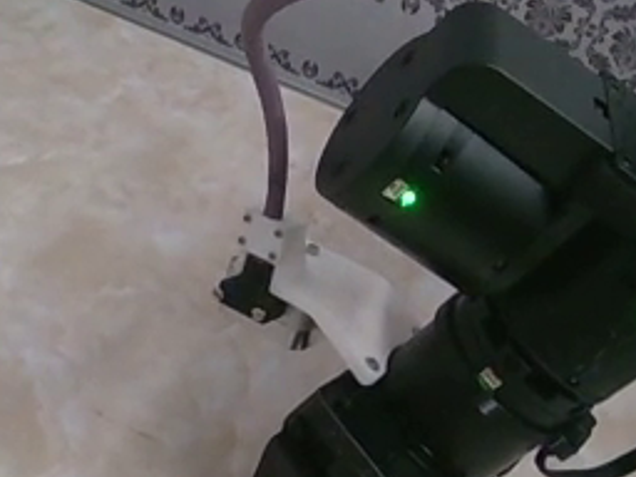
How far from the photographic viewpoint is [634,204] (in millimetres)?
266

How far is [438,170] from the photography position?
0.275m

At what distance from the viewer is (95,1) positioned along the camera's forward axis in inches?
29.86

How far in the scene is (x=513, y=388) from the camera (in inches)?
12.18

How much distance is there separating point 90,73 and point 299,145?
149mm

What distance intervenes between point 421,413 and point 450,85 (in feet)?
0.380

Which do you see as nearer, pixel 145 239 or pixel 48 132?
pixel 145 239

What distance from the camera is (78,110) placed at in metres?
0.619

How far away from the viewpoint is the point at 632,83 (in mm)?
696

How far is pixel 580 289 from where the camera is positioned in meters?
0.291

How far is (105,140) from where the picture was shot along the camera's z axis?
1.976 feet

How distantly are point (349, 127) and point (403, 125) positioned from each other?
0.129 ft

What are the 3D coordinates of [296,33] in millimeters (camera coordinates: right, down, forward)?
(-18, -156, 772)

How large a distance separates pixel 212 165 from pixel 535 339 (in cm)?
34.0

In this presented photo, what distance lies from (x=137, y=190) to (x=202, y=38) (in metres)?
0.242

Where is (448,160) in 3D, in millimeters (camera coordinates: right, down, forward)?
(34, -21, 274)

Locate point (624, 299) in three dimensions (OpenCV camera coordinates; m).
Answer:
(0.085, 0.018, 0.286)

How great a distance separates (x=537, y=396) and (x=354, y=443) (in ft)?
0.202

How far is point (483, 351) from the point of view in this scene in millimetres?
310
